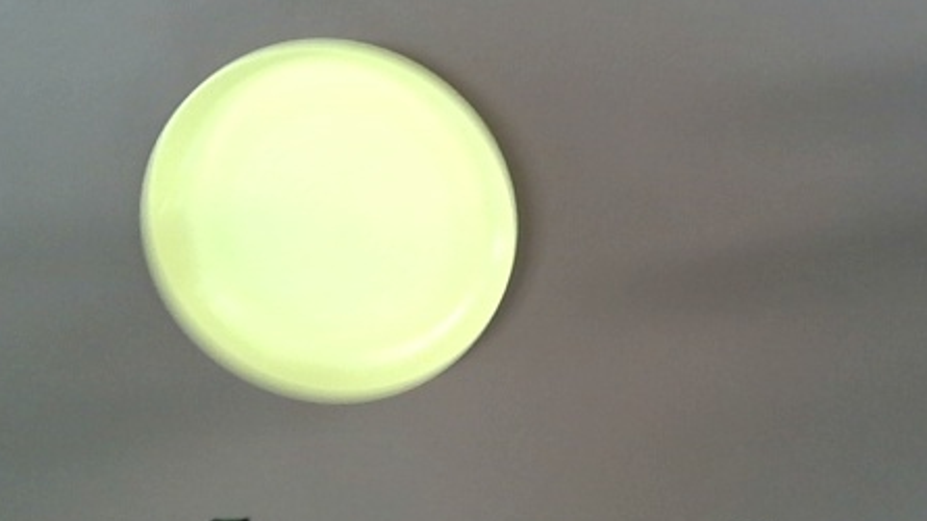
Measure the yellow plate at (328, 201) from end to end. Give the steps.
Actual span ~ 18.6 cm
Edge pixels: (142, 220), (515, 220)
Apparent span = 515 - 142 = 373 px
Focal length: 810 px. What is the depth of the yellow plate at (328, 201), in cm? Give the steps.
Depth = focal length * actual span / apparent span = 810 * 18.6 / 373 = 40.4 cm
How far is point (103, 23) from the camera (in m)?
0.385
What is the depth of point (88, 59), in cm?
39.0
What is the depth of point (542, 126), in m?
0.406
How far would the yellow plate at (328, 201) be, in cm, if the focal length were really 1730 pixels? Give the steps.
Depth = focal length * actual span / apparent span = 1730 * 18.6 / 373 = 86.3 cm
